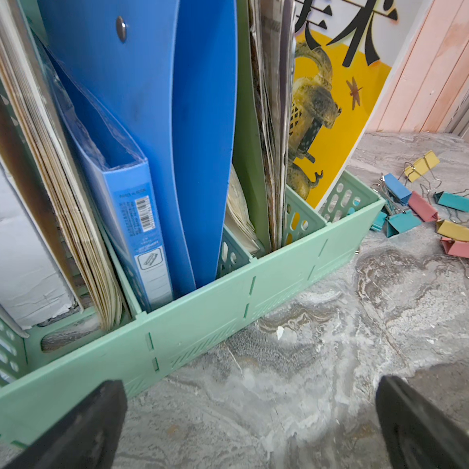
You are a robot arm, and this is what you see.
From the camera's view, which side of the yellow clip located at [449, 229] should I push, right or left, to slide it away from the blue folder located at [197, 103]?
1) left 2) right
1
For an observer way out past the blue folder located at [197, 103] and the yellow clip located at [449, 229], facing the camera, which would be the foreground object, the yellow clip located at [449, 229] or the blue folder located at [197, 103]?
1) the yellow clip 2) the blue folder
1
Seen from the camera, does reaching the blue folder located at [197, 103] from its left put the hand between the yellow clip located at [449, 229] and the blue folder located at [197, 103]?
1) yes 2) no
2
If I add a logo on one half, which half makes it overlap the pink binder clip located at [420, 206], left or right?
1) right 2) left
1
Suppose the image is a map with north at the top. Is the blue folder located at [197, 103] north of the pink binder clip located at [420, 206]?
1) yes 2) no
1
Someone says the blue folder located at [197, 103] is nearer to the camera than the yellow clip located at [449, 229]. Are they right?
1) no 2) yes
2
